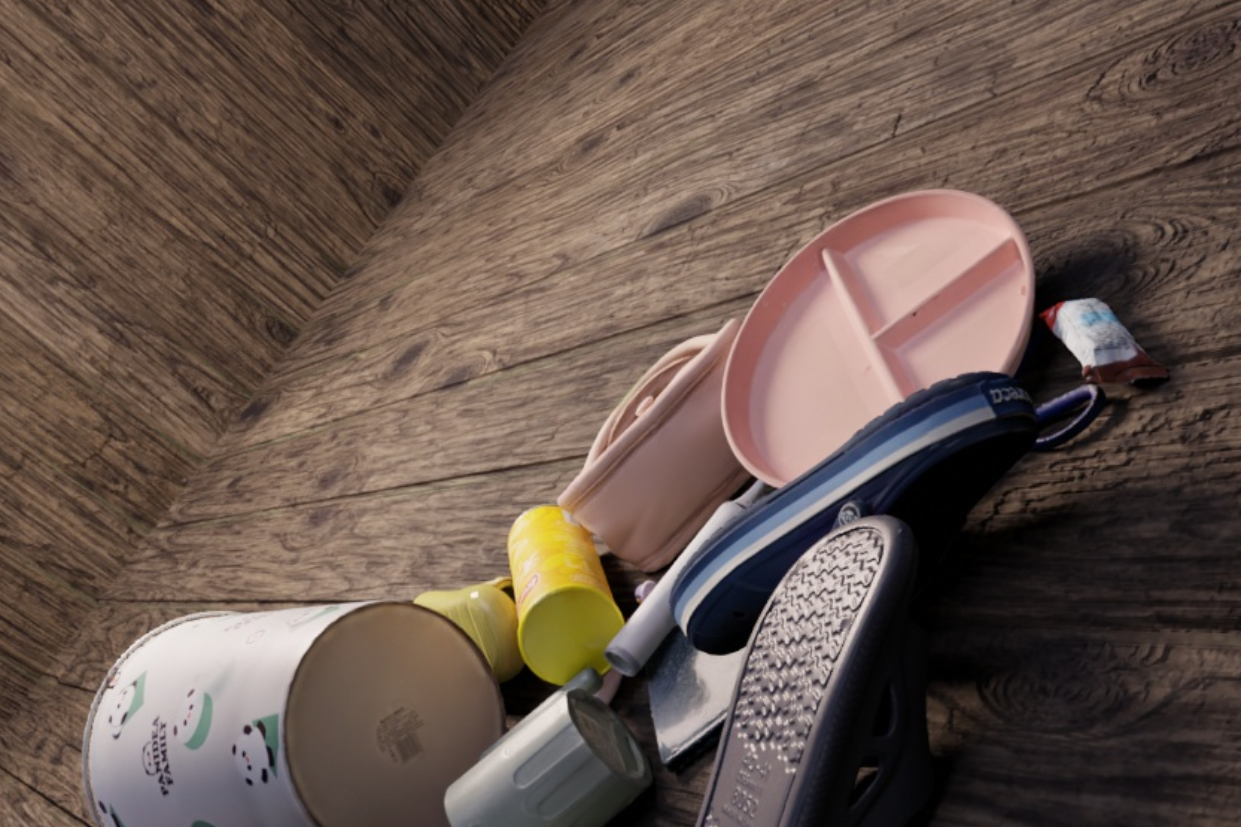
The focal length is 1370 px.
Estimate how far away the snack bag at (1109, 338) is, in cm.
77.2
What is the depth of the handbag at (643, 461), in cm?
108.2
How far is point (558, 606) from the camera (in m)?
0.97
